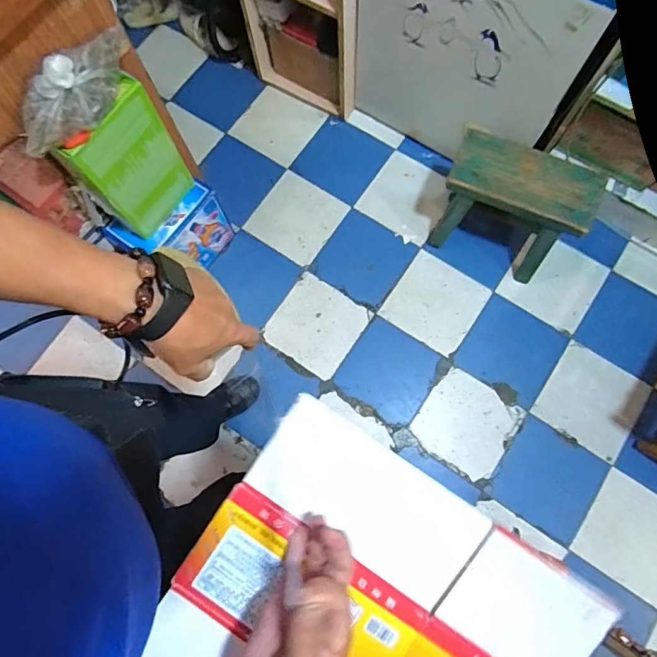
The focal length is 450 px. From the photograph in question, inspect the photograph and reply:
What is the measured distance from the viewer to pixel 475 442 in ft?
4.00

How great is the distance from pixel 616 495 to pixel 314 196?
3.913 ft

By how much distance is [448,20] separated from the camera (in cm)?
100.7

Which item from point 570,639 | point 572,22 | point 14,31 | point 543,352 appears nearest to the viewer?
point 570,639

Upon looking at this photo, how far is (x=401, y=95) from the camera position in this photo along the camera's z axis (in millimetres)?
1339

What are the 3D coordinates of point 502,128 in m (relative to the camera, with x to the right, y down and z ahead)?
(0.460, -0.529, 1.202)

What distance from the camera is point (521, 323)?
129.6 centimetres

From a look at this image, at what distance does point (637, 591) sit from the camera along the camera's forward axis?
113.5cm

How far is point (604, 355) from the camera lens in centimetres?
126.7

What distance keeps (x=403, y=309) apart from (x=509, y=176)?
438 mm

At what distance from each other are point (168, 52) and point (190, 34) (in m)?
0.10

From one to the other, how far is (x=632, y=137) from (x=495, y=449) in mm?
878

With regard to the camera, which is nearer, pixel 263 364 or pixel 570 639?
pixel 570 639

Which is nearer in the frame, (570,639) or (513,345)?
(570,639)

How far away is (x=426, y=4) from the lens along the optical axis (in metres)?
1.01

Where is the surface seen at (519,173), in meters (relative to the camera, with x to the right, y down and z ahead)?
(0.464, -0.378, 1.103)

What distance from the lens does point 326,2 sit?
1144mm

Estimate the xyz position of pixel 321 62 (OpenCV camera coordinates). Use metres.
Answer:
(-0.020, -0.815, 1.387)

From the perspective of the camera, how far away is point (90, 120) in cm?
79.2

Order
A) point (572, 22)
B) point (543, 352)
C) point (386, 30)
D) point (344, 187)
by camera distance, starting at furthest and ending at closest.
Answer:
point (344, 187), point (543, 352), point (386, 30), point (572, 22)

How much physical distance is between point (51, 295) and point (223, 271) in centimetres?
104.8

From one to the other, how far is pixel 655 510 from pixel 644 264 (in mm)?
680

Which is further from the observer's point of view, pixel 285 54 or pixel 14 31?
pixel 285 54
